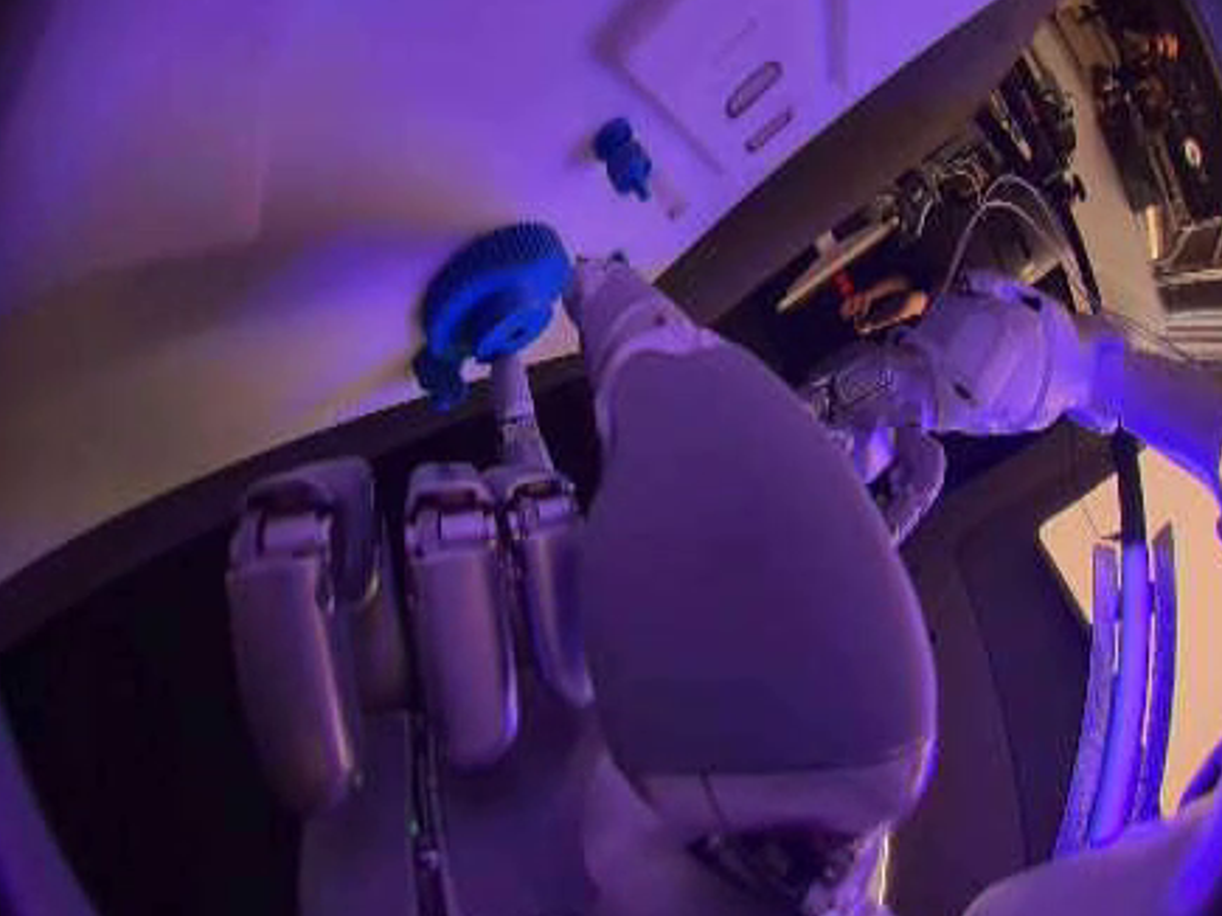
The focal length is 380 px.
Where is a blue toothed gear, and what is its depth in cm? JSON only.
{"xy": [495, 296], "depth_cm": 12.8}
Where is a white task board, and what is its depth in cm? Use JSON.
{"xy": [377, 66], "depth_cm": 4.8}
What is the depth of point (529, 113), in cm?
8.3
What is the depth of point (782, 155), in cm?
18.3
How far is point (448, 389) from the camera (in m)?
0.155
